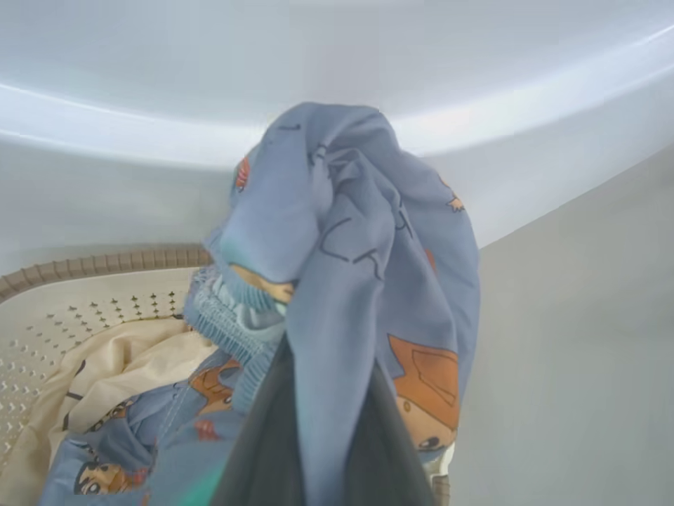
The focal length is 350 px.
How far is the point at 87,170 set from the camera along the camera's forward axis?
0.150 meters

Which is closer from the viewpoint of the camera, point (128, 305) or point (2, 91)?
point (2, 91)

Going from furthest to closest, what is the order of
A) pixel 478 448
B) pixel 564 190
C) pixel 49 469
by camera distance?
1. pixel 478 448
2. pixel 564 190
3. pixel 49 469

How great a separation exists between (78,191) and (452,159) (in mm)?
194

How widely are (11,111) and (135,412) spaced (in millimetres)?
223

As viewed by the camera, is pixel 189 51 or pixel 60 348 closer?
pixel 189 51

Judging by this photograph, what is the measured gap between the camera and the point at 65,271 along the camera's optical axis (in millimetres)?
207

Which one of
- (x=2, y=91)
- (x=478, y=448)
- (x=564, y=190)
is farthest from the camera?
(x=478, y=448)

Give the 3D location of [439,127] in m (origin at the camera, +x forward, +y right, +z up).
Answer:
(0.188, 0.055, 0.068)

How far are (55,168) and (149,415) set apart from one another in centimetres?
19.8

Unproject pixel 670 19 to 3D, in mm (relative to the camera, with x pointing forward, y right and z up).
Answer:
(144, 148, 104)

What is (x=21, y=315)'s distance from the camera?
196mm

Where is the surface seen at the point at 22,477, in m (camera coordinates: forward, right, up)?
(0.197, -0.186, -0.133)

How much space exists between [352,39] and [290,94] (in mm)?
36

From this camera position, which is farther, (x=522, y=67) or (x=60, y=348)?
(x=60, y=348)

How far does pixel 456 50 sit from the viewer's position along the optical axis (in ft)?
0.484

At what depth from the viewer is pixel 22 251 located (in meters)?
0.200

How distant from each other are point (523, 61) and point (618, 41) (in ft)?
0.143

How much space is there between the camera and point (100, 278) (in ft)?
0.702

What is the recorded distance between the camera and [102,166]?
5.97 inches

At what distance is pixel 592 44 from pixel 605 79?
0.022 m

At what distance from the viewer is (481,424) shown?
43.9 cm

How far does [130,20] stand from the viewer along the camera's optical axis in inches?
4.31
